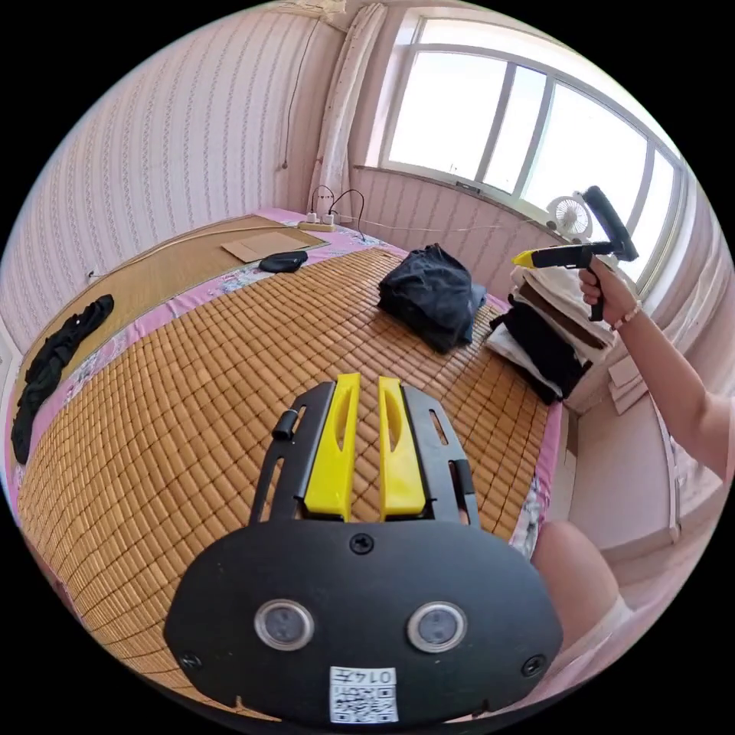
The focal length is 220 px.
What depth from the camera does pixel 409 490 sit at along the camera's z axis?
65 mm

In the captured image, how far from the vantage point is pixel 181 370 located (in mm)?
331

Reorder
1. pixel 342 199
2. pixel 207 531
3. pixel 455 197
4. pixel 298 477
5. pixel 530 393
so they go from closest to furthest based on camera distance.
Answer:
pixel 298 477
pixel 207 531
pixel 530 393
pixel 455 197
pixel 342 199

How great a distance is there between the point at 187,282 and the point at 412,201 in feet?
4.29

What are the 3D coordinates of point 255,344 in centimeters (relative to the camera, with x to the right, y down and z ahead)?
(-23.3, -5.9, 40.1)

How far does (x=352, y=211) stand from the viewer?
1358mm

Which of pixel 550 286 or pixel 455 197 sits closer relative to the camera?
pixel 550 286

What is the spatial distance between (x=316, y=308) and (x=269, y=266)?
287 millimetres

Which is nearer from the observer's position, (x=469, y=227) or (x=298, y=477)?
(x=298, y=477)

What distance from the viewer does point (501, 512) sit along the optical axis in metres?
0.26

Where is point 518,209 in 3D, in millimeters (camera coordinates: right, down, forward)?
(823, -904, 795)

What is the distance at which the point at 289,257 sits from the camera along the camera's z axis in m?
0.65

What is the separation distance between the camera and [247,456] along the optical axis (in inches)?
10.65

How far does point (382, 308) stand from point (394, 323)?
6.2 cm

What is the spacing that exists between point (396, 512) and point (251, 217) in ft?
5.39

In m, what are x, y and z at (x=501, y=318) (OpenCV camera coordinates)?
(0.356, -0.148, 0.505)

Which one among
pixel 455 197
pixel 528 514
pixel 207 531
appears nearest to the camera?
pixel 207 531

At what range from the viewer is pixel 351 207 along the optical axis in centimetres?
133.9

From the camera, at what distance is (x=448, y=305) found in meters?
0.45

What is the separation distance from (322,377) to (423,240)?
125.3cm

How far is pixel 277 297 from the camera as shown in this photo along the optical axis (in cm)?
51.2

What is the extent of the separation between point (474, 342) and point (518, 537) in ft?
1.46

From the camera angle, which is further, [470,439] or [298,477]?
[470,439]
